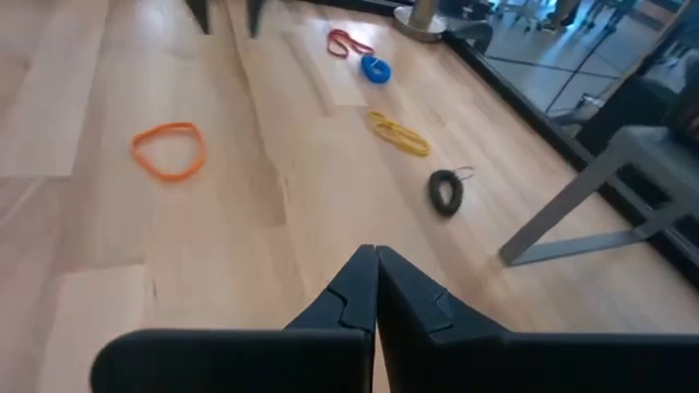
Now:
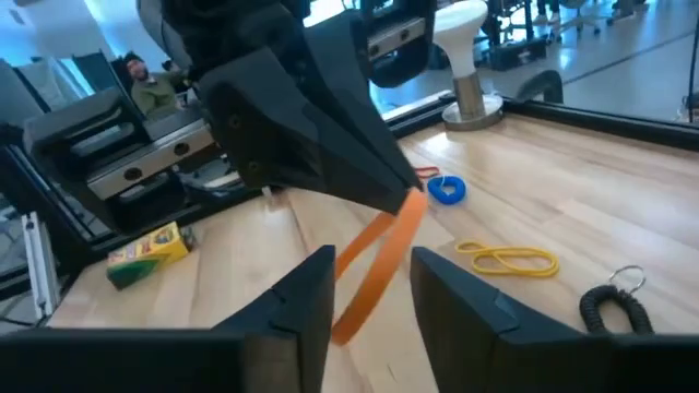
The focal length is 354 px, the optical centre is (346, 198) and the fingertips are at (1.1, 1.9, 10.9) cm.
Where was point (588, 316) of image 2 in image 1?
[432, 185]
